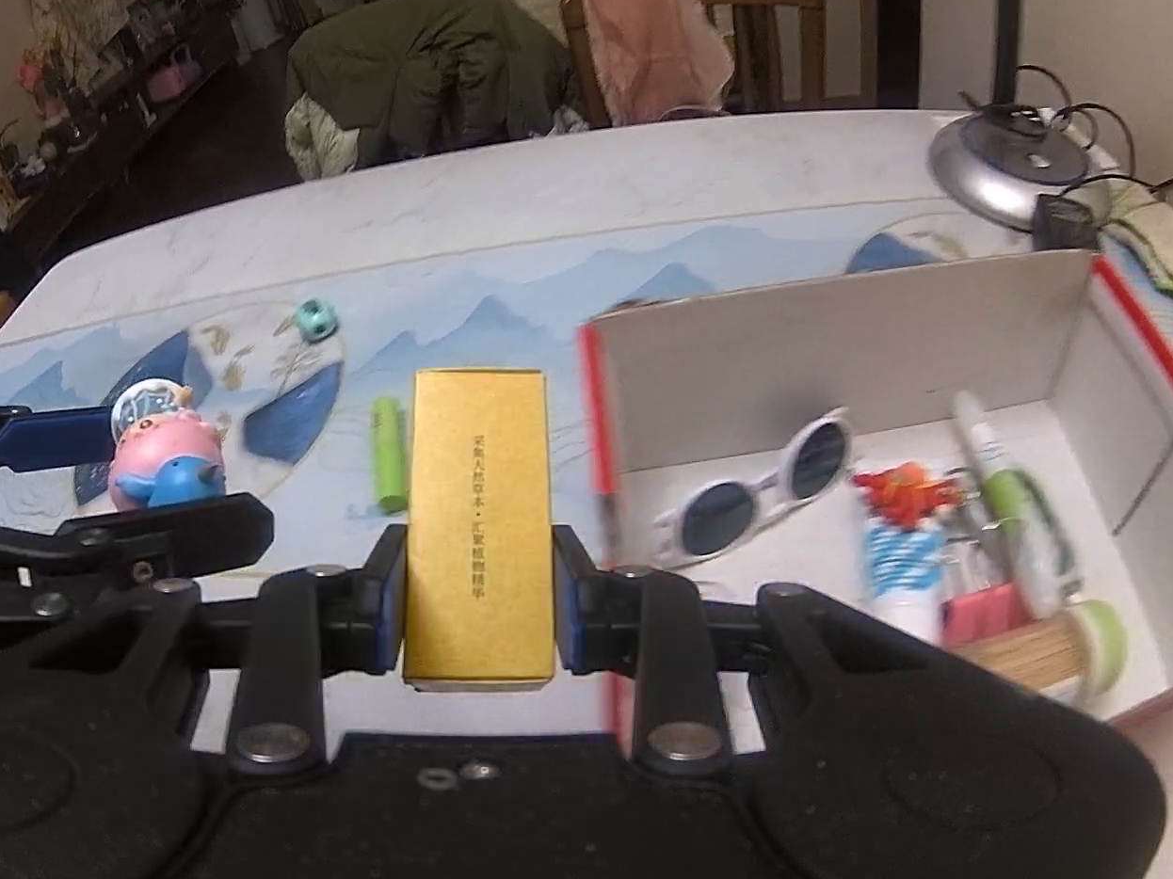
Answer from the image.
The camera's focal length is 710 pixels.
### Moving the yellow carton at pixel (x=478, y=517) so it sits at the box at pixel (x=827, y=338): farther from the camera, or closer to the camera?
farther

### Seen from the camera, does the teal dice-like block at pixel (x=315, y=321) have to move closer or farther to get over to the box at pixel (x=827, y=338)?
closer

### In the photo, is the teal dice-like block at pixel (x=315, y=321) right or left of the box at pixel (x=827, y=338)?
left

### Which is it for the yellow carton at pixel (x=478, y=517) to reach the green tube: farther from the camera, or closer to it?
farther

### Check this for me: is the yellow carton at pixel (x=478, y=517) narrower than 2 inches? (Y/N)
Y

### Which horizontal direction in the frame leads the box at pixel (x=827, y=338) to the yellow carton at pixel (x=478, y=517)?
left

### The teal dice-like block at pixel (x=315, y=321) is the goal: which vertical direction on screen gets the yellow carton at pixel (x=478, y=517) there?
up

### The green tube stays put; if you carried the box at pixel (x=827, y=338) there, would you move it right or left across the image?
left

